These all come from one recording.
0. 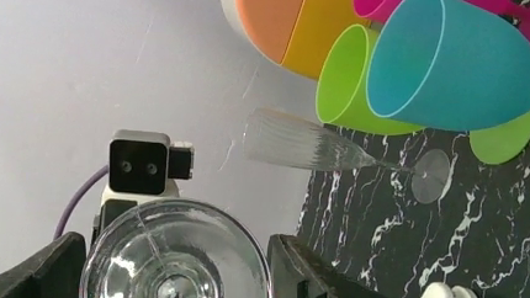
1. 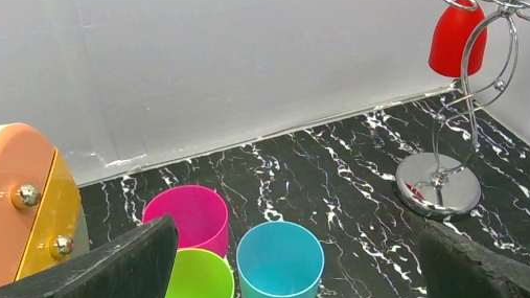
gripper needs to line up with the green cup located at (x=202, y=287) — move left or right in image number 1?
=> left
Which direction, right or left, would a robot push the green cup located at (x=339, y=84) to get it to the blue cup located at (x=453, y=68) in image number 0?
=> right
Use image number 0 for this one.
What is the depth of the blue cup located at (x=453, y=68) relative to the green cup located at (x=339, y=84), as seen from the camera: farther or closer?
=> closer
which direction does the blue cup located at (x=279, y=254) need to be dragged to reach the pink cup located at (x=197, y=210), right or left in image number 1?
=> left
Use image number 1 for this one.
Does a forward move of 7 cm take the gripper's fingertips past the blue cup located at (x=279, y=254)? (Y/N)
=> N
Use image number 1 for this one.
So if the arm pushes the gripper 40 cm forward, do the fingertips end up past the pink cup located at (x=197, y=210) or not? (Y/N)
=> Y
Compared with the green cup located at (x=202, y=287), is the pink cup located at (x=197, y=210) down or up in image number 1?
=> up
